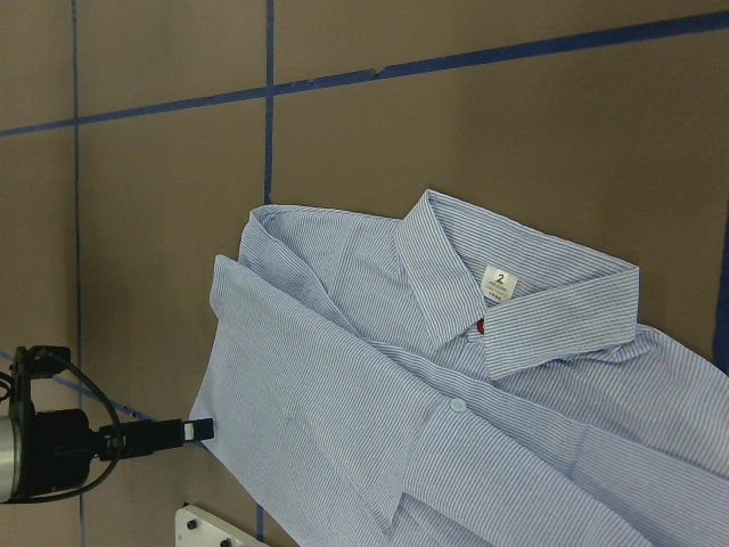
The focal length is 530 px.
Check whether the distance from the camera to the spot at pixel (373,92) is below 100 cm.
Yes

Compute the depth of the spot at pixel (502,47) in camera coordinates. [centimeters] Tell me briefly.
Around 38.0 cm.

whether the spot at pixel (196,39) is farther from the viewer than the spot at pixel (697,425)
Yes

